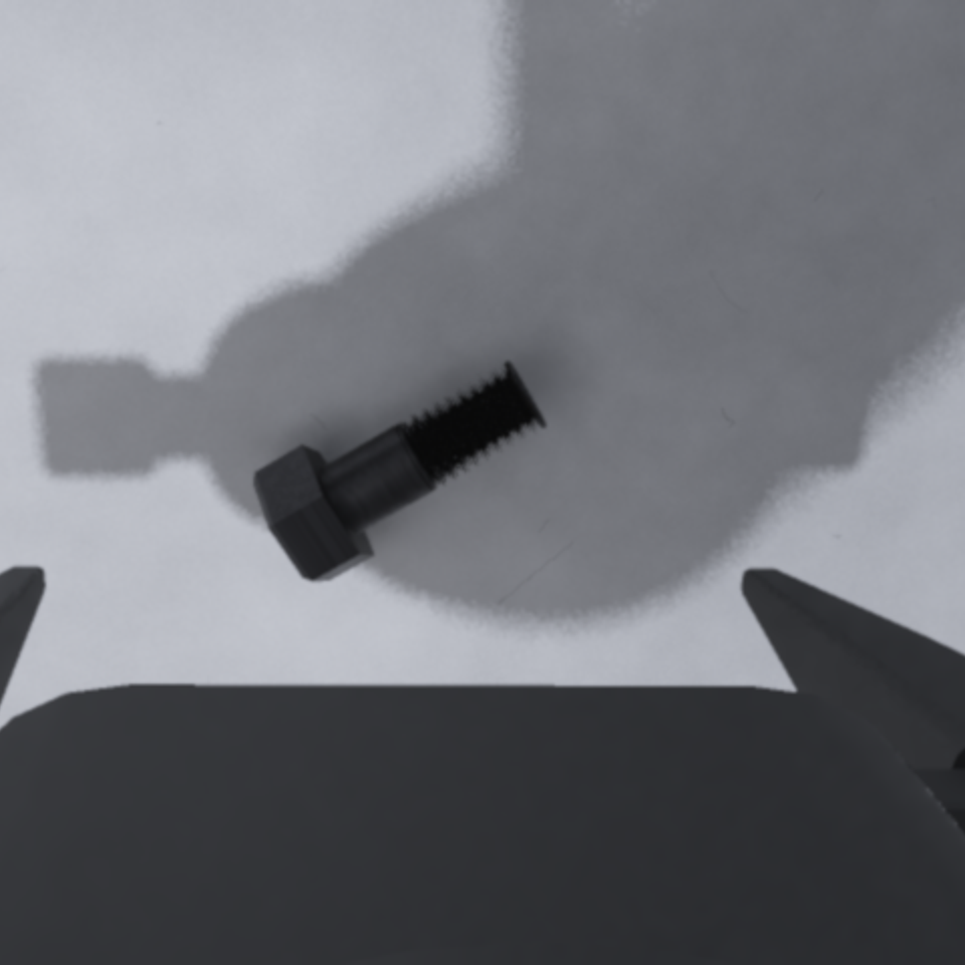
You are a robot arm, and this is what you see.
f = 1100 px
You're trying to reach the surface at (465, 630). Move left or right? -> From the hand's current position, the surface at (465, 630) is to the right.
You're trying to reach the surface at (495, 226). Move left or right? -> From the hand's current position, the surface at (495, 226) is to the right.
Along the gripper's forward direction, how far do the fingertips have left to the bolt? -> Only counting the approach direction, the bolt is forward of the fingertip plane by 53 mm.
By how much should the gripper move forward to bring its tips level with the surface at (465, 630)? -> The forward distance from the fingertips along the tool axis to the surface at (465, 630) is 73 mm.
